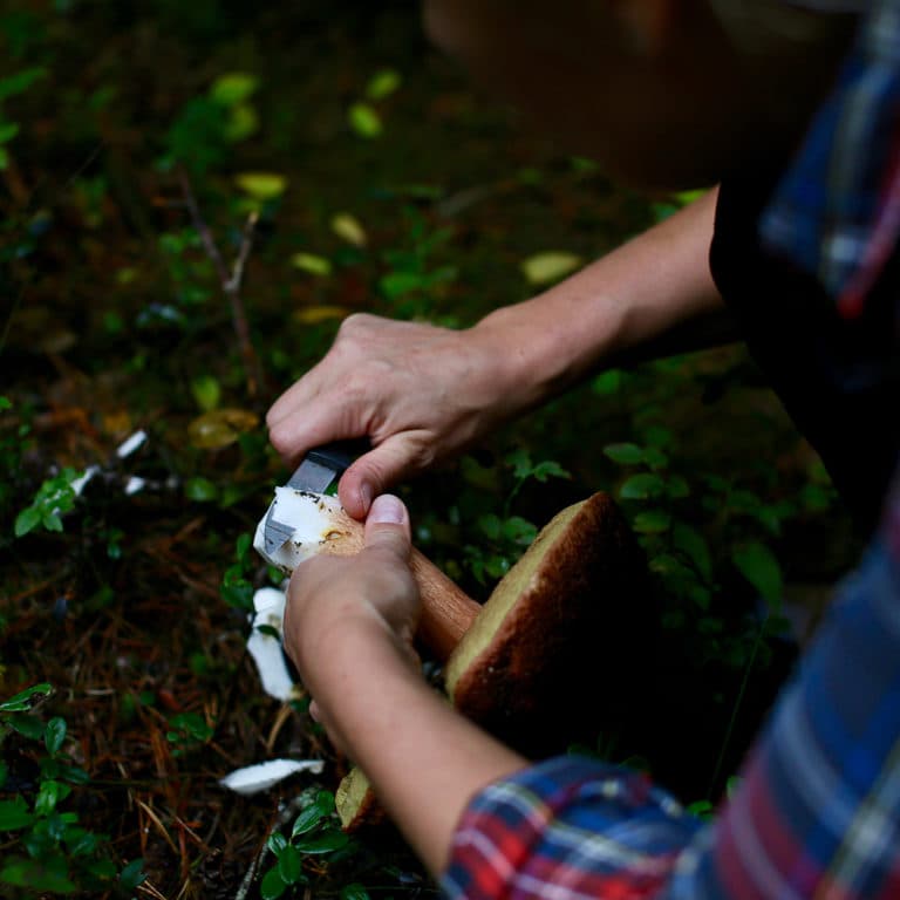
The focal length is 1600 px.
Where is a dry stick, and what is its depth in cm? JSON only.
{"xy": [230, 279], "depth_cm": 93.3}
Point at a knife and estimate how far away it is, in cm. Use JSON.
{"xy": [313, 483], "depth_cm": 69.8}
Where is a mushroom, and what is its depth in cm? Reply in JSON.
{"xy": [524, 629], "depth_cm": 60.5}
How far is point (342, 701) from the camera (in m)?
0.56
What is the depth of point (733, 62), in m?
0.54
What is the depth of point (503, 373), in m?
0.75
